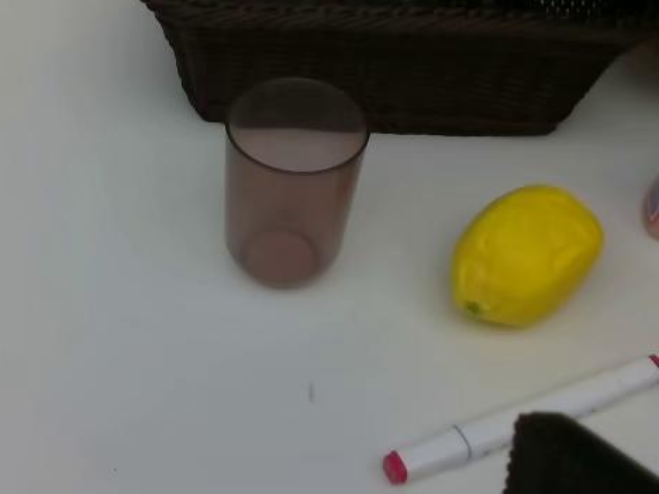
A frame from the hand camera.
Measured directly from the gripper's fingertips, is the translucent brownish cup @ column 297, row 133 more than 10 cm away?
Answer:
Yes.
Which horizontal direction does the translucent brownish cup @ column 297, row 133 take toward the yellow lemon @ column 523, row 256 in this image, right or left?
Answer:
Right.
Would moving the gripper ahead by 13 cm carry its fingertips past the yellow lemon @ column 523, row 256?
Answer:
No.
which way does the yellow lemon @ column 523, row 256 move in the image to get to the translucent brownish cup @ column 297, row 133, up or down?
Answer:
Up.
